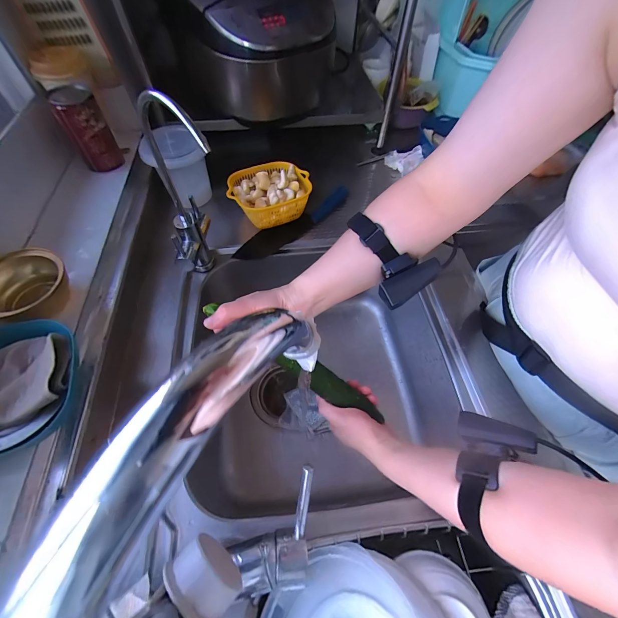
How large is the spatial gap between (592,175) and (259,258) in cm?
44.4

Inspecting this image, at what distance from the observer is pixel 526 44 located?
207 millimetres

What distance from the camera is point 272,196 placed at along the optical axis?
53.6cm

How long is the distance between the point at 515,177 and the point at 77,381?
51.5cm

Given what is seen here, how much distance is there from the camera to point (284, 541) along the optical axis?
273 millimetres

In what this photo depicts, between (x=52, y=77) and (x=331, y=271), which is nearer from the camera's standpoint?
(x=331, y=271)

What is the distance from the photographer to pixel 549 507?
21.9 centimetres

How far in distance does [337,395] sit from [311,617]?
8.54 inches

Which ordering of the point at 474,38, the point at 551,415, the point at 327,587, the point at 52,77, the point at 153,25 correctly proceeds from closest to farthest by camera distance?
the point at 327,587 < the point at 551,415 < the point at 52,77 < the point at 153,25 < the point at 474,38

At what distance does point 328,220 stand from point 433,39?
0.644 meters

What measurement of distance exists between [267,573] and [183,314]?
0.385 meters

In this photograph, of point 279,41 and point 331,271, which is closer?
point 331,271

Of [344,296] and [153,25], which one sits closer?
[344,296]

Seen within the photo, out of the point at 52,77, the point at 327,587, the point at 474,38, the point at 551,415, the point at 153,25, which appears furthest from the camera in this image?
the point at 474,38

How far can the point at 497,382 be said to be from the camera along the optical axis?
41.9cm

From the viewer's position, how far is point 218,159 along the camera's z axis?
0.708 meters

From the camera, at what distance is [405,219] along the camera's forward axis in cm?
31.8

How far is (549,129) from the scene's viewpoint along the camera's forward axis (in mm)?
227

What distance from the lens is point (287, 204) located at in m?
0.515

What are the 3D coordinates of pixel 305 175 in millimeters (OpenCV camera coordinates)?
(-6, -260, 562)

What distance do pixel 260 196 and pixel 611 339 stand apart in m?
0.538

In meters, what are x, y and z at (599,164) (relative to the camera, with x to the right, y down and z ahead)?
(0.216, -0.108, 0.216)

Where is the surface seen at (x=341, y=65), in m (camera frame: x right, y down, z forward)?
(0.090, -0.671, 0.798)
